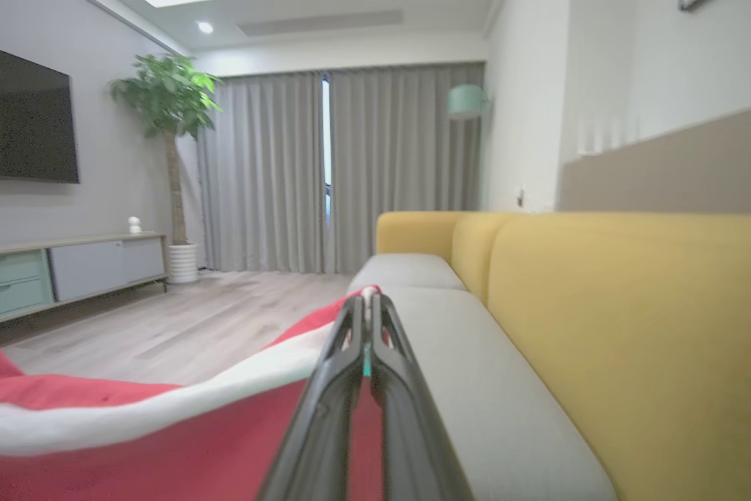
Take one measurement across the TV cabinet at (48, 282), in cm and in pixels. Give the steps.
True span ≈ 37.3 cm
Opposite edges: (44, 240), (51, 307)
Span in the image = sqrt((51 - 44)^2 + (307 - 240)^2) = 67 px
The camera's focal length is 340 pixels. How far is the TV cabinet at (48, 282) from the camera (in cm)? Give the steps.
Distance = focal length * true span / span in the image = 340 * 37.3 / 67 = 189.3 cm
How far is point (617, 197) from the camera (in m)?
1.065
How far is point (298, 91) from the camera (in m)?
3.386
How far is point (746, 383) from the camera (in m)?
0.332
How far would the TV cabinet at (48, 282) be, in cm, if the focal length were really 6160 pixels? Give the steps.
Distance = focal length * true span / span in the image = 6160 * 37.3 / 67 = 3429.4 cm
